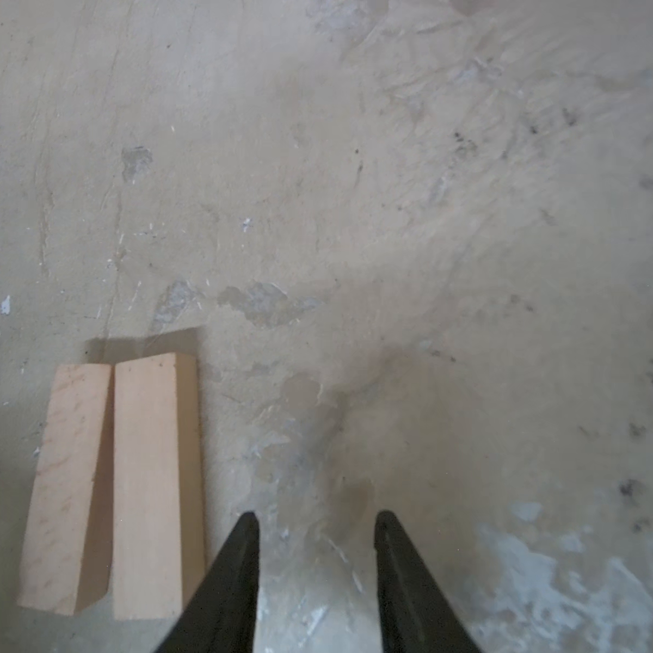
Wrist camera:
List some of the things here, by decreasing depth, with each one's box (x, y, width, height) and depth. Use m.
wooden block: [18, 364, 95, 251]; 0.121 m
wooden block: [112, 353, 93, 266]; 0.114 m

